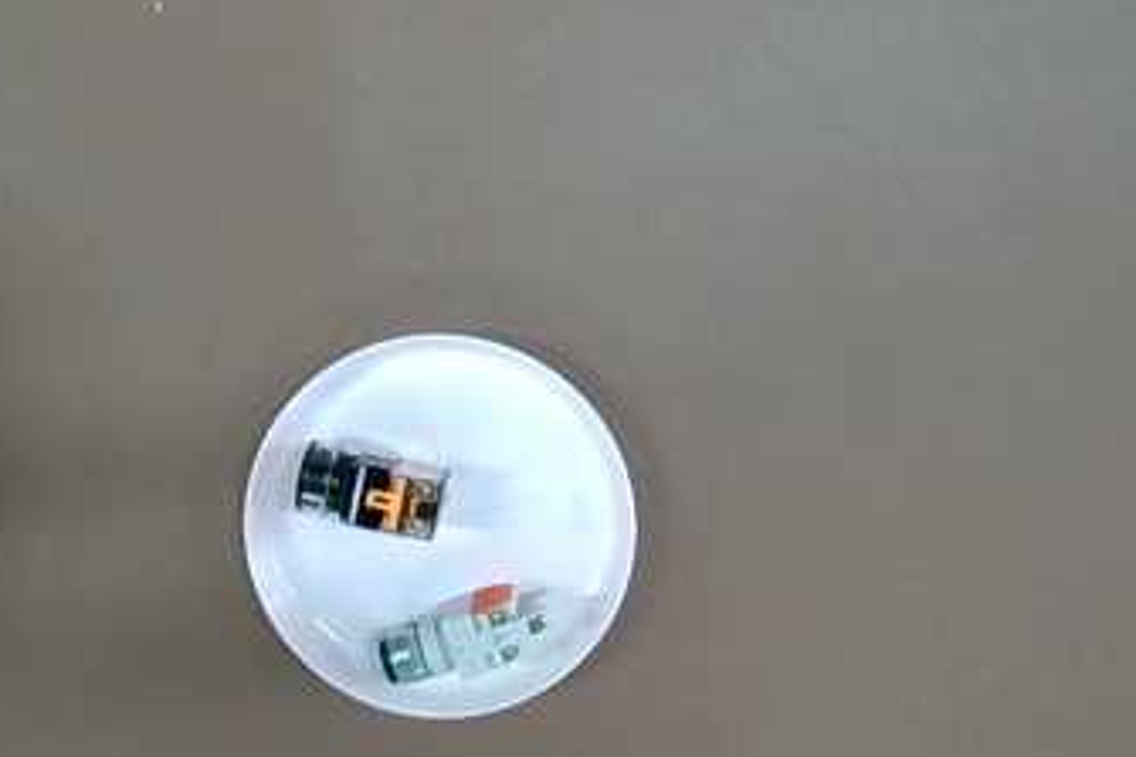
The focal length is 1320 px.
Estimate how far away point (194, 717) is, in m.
0.65
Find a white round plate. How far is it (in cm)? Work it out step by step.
Location: (540, 504)
Edge pixels: (302, 389), (576, 663)
Apparent size = √((576 − 302)² + (663 − 389)²) = 387 px
Actual size ≈ 18.3 cm
Distance from the camera = focal length × actual size ÷ apparent size = 1320 × 18.3 ÷ 387 = 62.4 cm
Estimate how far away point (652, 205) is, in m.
0.62
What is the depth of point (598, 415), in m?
0.63
